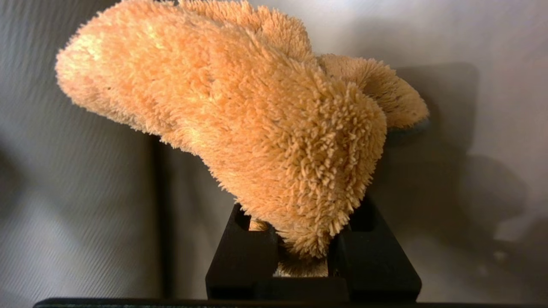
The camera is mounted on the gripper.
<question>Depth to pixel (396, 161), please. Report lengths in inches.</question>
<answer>6.2</answer>
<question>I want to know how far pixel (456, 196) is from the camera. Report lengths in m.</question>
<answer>0.144</answer>
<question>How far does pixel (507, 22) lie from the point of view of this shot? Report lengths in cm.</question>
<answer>10.8</answer>
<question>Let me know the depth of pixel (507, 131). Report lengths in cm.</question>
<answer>12.2</answer>
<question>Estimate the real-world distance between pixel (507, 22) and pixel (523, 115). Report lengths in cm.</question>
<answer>3.9</answer>
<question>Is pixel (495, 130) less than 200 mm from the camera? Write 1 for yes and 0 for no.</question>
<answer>1</answer>
